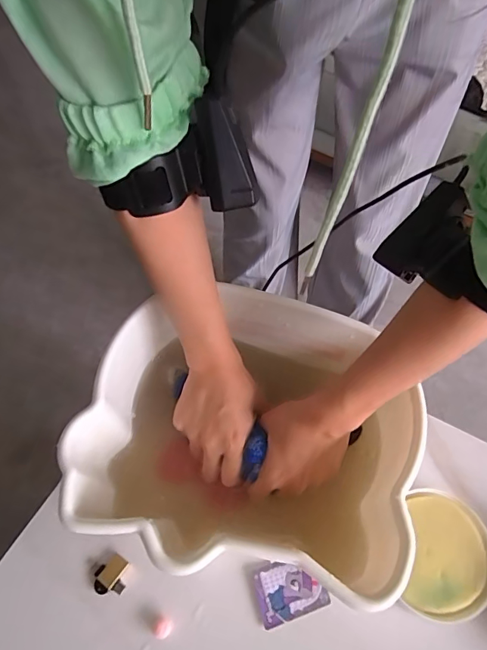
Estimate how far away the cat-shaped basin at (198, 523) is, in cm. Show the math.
Opposite edges: (57, 446), (425, 446)
Actual size ≈ 32.7 cm
Apparent size = 425 − 57 = 368 px
Focal length ≈ 440 px
Distance = focal length × actual size ÷ apparent size = 440 × 32.7 ÷ 368 = 39.1 cm
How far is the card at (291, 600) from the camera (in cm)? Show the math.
Opposite edges: (261, 620), (328, 592)
Actual size ≈ 6.3 cm
Apparent size = √((328 − 261)² + (620 − 592)²) = 73 px
Distance = focal length × actual size ÷ apparent size = 440 × 6.3 ÷ 73 = 38.0 cm
